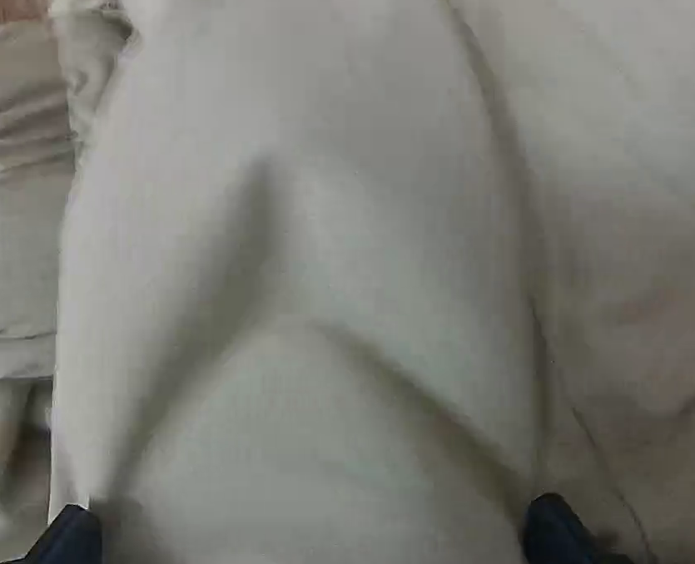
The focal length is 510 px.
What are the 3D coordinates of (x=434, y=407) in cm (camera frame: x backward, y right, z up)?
(-9.7, 1.7, -2.4)

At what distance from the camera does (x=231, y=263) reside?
10.5 cm

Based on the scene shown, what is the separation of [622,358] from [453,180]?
0.06 m

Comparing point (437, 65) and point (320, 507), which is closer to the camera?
point (320, 507)

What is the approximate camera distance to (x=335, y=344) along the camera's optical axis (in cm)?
10.1

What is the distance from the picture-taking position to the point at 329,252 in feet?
0.34

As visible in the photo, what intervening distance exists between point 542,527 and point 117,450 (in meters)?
0.09

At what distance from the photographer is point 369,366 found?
0.10m

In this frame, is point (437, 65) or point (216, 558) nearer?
point (216, 558)

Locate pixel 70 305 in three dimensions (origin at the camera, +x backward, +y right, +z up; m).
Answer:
(-0.108, -0.064, -0.004)

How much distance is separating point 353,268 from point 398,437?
0.113 feet

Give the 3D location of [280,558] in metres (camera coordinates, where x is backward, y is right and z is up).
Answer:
(-0.085, -0.012, -0.051)

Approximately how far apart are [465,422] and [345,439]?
2.5 centimetres

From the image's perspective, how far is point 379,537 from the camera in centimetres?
8.4

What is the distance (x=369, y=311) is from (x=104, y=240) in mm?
62

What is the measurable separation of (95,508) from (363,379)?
6.5cm

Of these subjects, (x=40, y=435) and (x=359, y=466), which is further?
(x=40, y=435)

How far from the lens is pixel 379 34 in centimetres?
11.6

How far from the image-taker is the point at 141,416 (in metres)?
0.10

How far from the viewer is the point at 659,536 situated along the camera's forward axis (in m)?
0.09

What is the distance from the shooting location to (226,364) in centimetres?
10.2
